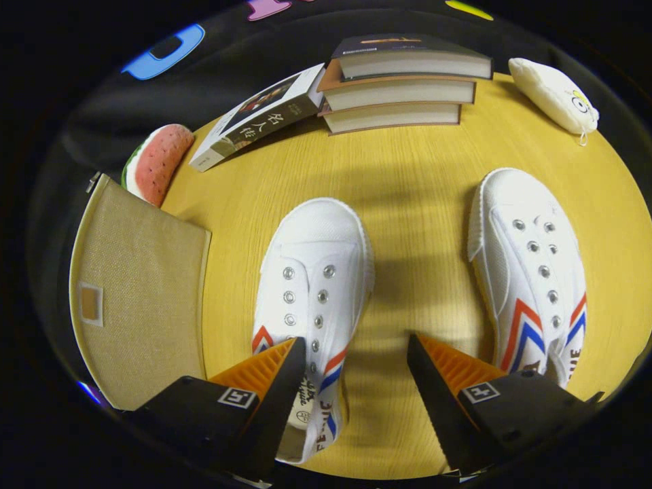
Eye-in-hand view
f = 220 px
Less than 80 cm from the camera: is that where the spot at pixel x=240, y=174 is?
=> Yes
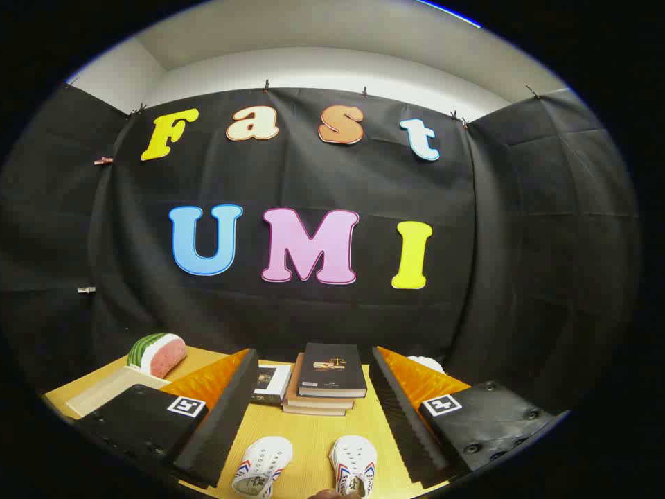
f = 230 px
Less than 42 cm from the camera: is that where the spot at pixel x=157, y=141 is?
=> No
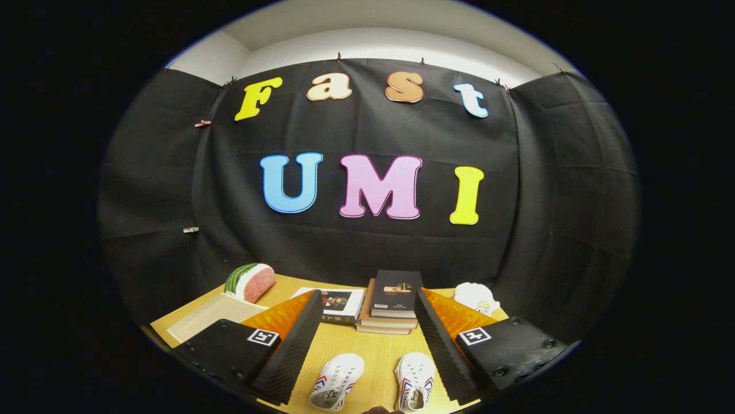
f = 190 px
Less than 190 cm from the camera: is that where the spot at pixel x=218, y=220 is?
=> Yes
